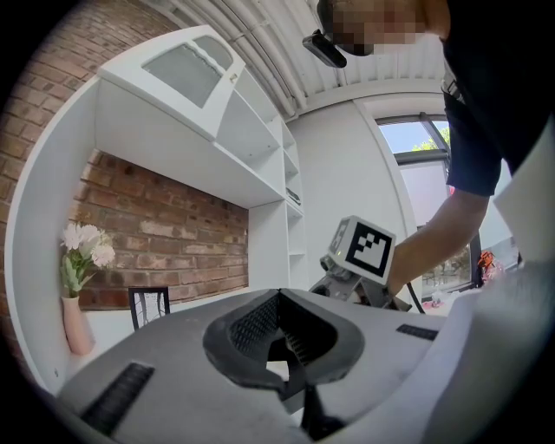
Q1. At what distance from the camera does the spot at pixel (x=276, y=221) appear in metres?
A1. 0.635 meters.

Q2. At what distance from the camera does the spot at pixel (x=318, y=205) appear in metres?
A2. 1.216 meters.

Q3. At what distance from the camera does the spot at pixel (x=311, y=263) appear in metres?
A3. 1.137 meters.

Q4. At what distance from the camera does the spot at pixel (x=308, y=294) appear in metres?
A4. 0.094 meters.

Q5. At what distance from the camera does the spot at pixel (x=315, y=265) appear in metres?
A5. 1.117 meters.

